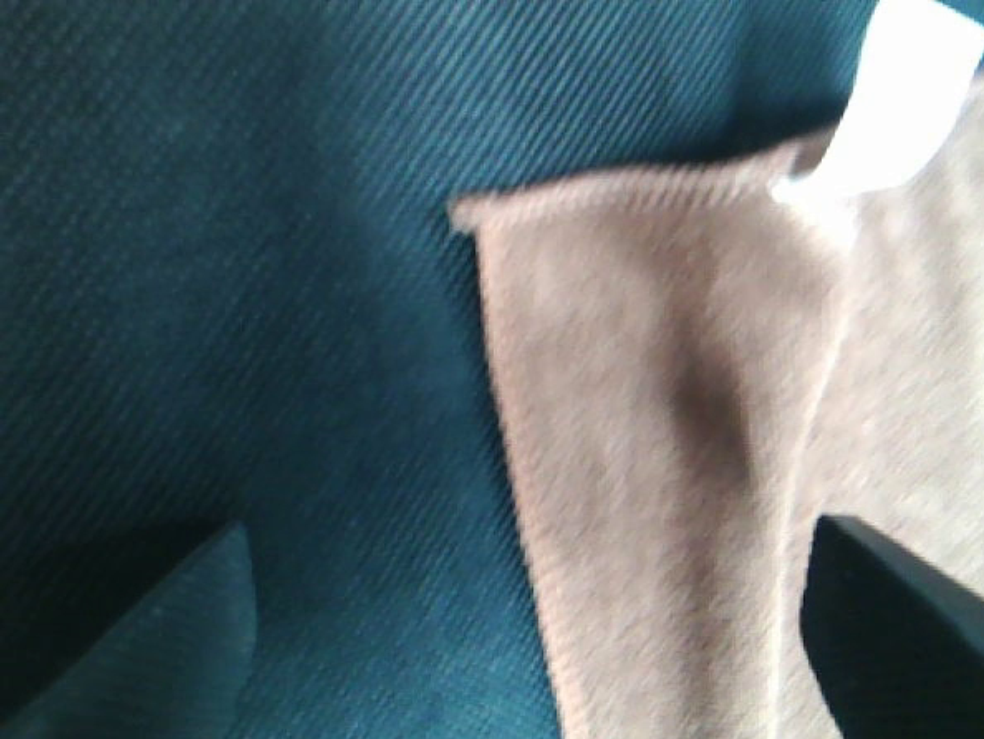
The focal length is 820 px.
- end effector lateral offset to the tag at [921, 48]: right: 7.3 cm
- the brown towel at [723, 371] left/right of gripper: right
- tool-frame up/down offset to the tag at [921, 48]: up: 7.2 cm
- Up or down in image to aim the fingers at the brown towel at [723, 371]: up
